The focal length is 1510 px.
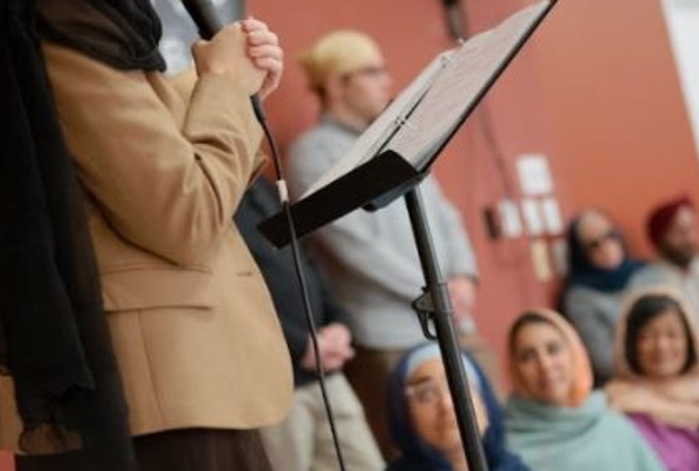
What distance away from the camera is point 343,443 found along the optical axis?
372cm

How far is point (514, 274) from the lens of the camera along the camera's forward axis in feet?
15.5

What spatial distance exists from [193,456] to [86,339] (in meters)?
0.16

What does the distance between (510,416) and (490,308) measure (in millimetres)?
1018

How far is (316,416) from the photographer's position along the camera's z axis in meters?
3.76

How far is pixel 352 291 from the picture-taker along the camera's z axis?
3981 millimetres

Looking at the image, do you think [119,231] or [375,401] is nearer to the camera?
[119,231]

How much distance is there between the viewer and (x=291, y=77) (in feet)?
13.7

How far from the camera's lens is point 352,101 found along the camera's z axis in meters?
3.99

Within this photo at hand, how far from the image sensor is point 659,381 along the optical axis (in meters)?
3.92

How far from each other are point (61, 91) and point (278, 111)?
2.60 metres

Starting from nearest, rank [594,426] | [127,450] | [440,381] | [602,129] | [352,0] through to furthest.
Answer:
[127,450], [440,381], [594,426], [352,0], [602,129]

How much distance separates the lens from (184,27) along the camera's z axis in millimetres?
3842

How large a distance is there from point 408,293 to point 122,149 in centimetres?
249

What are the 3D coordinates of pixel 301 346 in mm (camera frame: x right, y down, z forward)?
(-111, 263, 3586)

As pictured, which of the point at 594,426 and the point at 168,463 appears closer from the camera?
the point at 168,463

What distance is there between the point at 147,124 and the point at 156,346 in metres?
0.22

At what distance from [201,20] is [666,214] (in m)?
3.86

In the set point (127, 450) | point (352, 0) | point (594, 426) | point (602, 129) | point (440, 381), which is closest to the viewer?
point (127, 450)

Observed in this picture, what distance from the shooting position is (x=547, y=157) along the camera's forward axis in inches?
196

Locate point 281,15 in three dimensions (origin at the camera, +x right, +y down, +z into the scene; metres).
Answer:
(-0.18, -0.60, 4.16)

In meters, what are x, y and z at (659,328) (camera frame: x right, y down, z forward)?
(0.81, 0.24, 3.90)

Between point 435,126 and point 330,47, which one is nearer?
point 435,126
